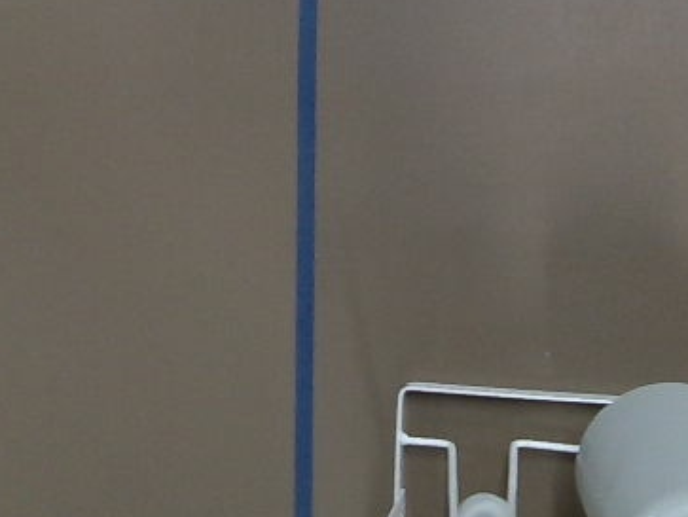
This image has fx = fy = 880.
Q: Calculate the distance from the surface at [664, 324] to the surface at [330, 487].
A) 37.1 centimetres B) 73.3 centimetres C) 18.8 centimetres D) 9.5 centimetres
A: C
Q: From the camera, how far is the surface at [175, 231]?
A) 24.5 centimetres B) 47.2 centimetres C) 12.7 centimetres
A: B
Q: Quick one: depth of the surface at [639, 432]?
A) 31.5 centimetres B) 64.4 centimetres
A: A
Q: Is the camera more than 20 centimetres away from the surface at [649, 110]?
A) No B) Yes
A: B
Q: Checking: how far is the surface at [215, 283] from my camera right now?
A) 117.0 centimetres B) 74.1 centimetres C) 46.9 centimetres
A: C
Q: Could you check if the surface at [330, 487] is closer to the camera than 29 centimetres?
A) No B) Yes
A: A
